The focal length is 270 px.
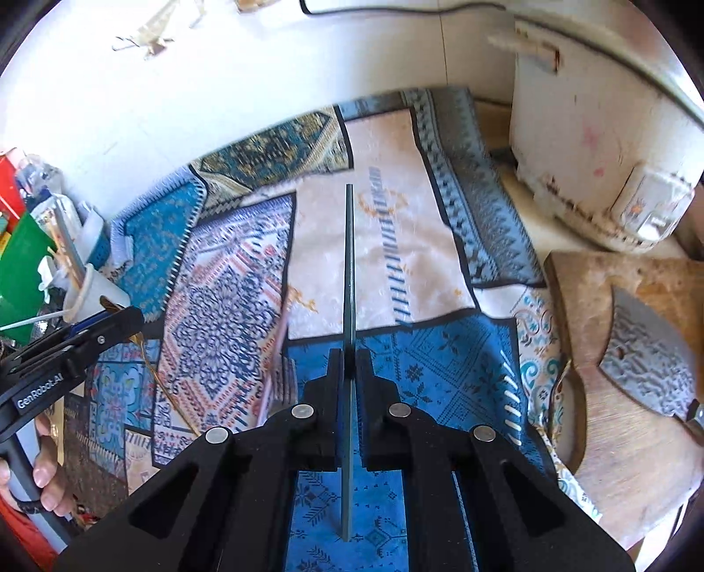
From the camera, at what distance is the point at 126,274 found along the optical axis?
1.180 ft

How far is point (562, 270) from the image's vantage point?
181 millimetres

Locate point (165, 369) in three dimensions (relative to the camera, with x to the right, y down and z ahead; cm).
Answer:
(-20.3, 8.9, 25.0)

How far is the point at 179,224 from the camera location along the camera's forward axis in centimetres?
37.2

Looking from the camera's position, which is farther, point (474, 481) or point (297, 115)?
point (297, 115)

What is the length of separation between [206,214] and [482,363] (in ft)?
1.30

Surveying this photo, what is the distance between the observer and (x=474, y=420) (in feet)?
0.54

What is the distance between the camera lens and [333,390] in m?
0.09

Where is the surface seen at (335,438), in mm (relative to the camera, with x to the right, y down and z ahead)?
(-2, 43, 71)

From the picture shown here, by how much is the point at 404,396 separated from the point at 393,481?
0.07 m

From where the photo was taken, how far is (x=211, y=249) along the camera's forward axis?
31.7 centimetres

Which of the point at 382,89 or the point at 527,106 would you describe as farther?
the point at 382,89

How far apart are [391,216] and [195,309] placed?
0.24m

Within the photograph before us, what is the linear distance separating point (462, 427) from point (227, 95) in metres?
0.45

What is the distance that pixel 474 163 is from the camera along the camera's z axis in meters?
0.27

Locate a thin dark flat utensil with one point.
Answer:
(349, 264)

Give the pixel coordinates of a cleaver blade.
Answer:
(647, 352)

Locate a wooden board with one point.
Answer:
(623, 440)

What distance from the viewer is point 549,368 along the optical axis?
16.5 centimetres

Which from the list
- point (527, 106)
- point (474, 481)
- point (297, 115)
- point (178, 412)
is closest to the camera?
point (474, 481)
